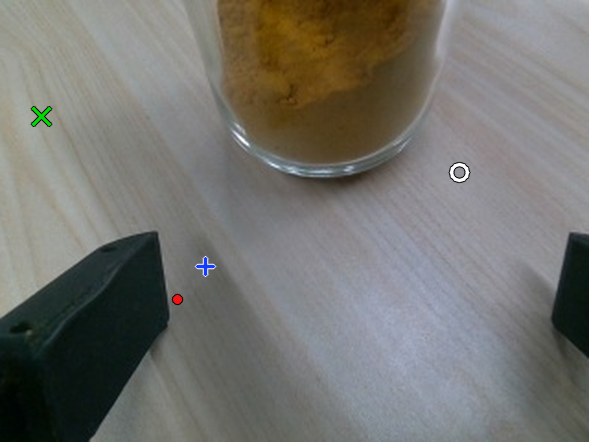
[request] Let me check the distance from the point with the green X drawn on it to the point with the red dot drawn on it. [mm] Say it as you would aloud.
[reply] One hundred four millimetres.
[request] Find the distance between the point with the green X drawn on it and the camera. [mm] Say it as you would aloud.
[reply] One hundred seventy-three millimetres.
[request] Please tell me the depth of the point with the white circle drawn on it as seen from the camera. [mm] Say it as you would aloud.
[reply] One hundred forty-four millimetres.
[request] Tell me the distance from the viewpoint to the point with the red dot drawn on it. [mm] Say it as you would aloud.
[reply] One hundred thirty-three millimetres.
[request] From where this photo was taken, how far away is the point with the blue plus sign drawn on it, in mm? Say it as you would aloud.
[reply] One hundred thirty-seven millimetres.
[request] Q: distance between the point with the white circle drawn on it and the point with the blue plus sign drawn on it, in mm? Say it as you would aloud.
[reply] Ninety-seven millimetres.
